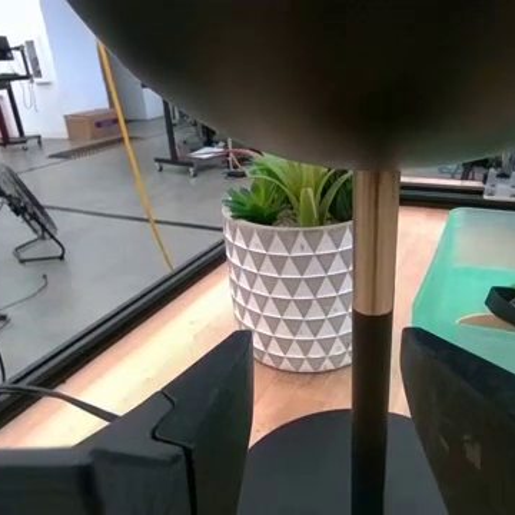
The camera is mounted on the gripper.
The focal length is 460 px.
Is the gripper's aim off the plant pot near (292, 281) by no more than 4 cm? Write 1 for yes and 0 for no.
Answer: 0
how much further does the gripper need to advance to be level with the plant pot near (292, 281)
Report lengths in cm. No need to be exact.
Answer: 23
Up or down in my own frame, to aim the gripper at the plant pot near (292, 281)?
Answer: down
